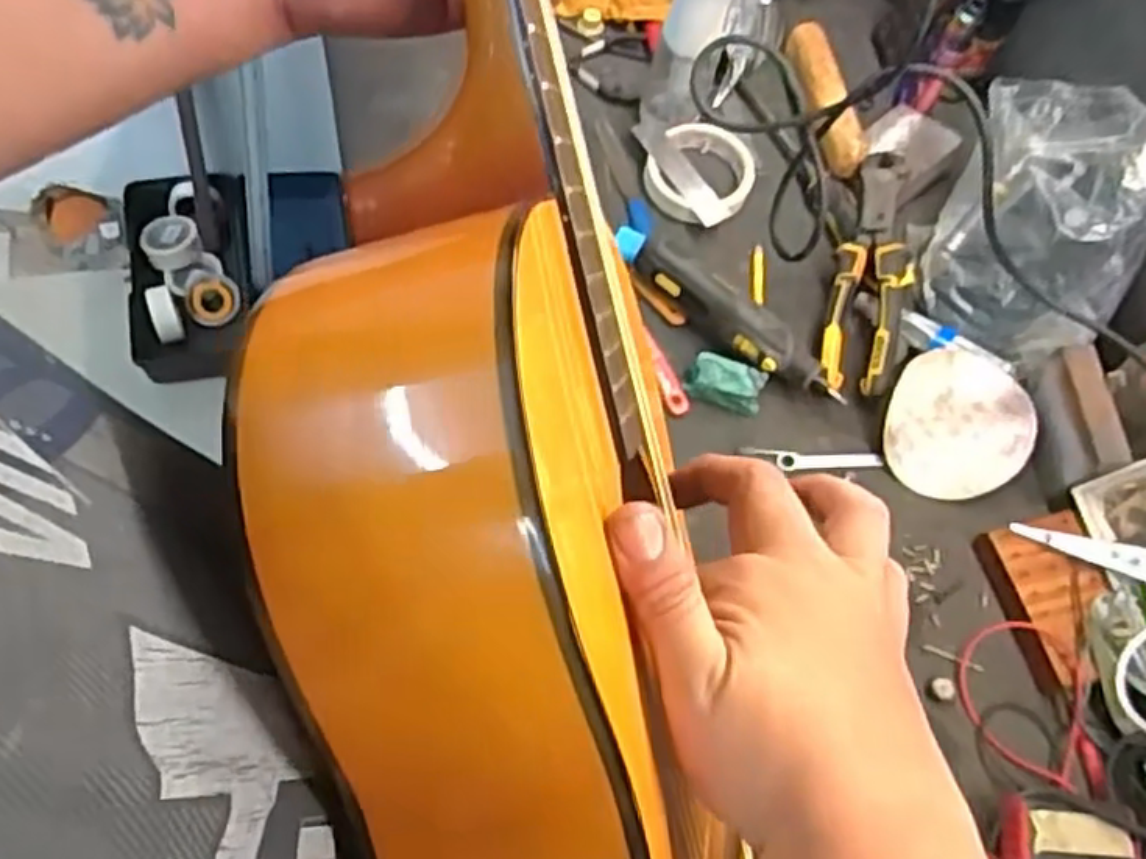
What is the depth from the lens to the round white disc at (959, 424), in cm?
74.5
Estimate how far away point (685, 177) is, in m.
0.830
